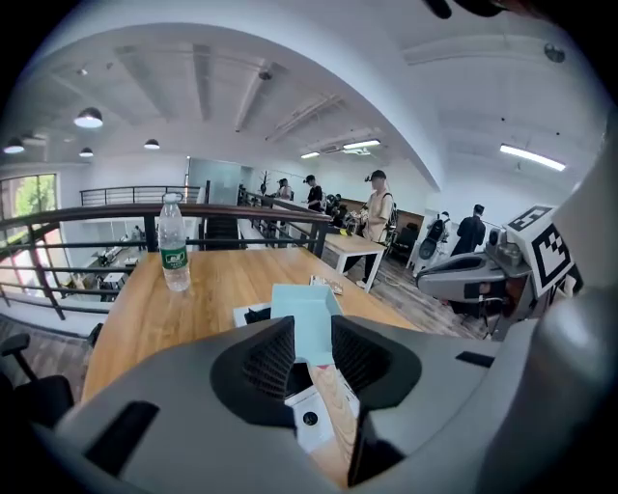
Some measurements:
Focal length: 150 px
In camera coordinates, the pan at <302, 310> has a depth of 1.1 feet.
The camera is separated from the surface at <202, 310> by 1.2 feet.
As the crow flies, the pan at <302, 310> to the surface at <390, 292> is 7.4 feet.
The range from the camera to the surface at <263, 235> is 9.2 feet.
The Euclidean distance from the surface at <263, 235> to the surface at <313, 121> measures 12.2 feet.
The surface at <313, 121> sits 11.6 feet from the camera.
